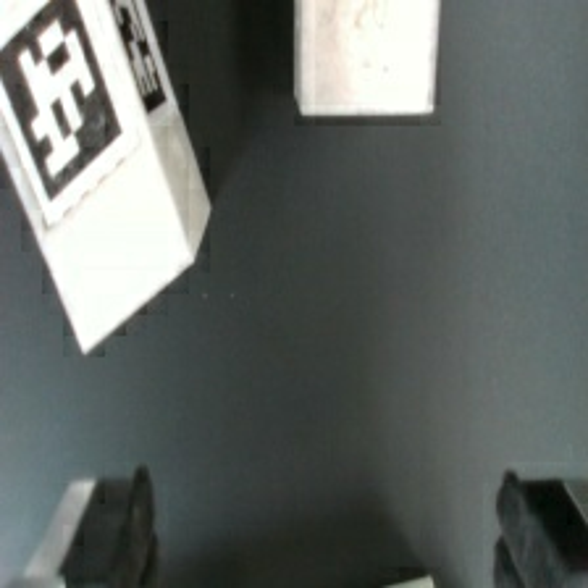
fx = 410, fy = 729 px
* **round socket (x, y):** not in the image
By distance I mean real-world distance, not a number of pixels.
* **measured distance point (381, 216) to point (261, 271):** 4 centimeters
* **camera-to-point (374, 148) distance:** 13 centimeters
